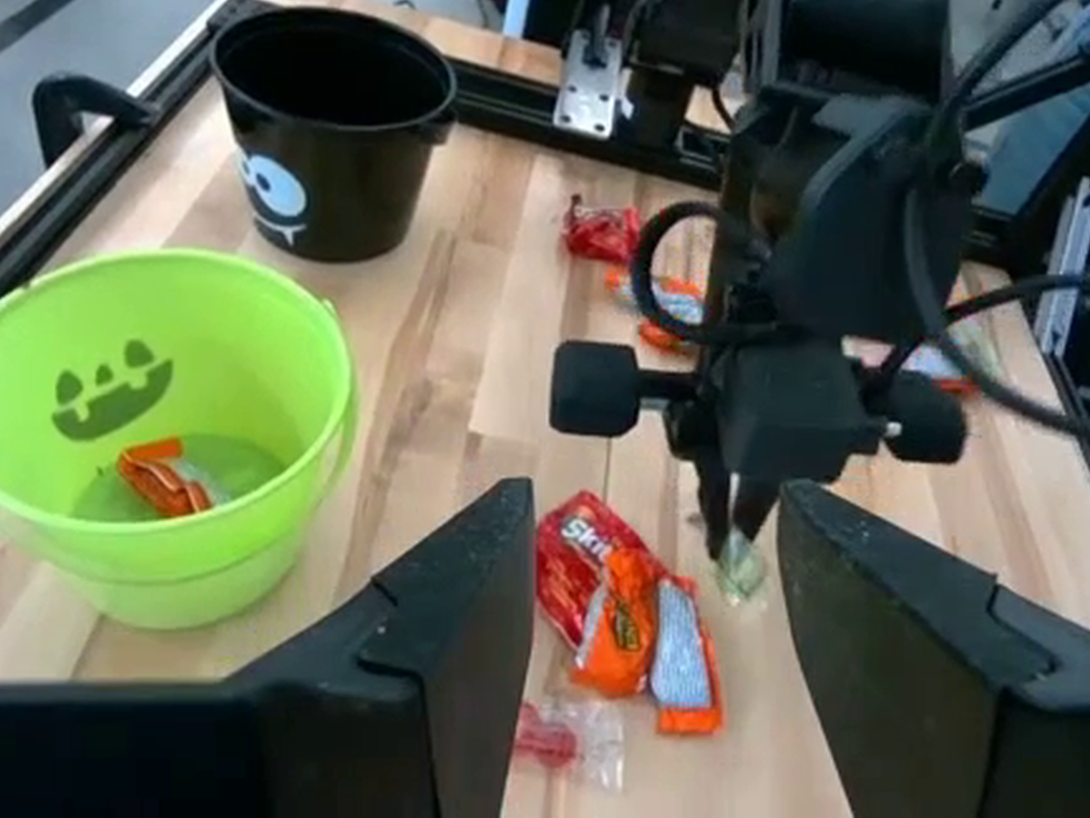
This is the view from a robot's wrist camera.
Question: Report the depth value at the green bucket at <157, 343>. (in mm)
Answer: 393 mm

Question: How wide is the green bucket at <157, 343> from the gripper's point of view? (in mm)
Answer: 154 mm

